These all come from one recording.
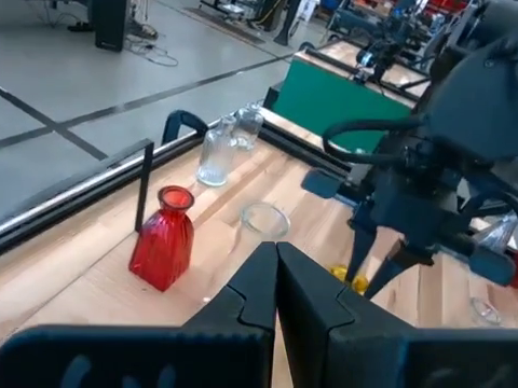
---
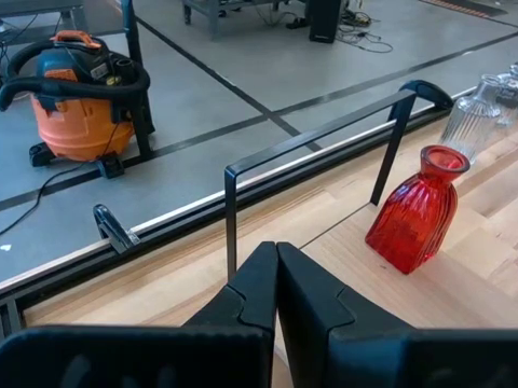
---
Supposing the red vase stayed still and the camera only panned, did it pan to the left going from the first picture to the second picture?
yes
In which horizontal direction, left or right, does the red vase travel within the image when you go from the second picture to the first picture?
left
